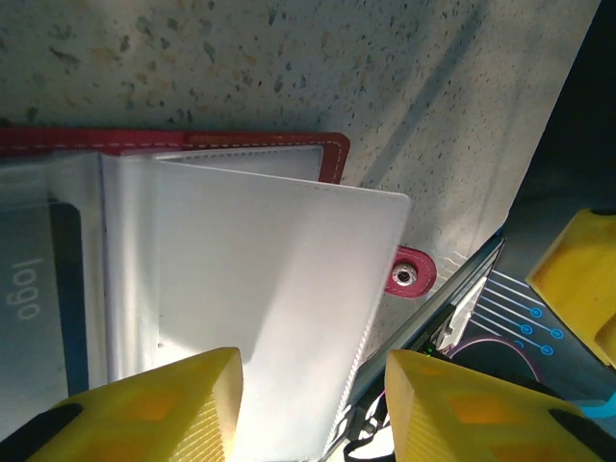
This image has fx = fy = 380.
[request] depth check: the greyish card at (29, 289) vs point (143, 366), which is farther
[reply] point (143, 366)
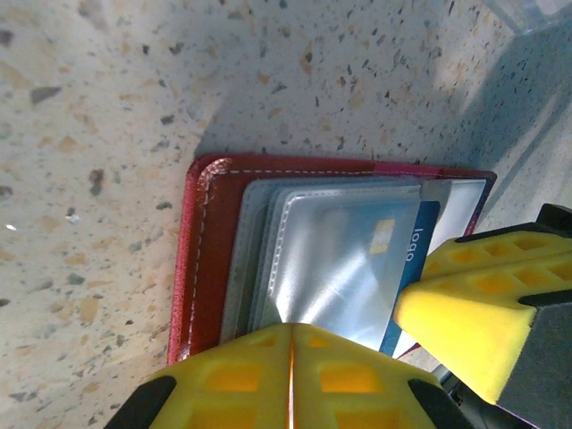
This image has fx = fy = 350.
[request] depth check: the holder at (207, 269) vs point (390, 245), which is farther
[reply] point (390, 245)
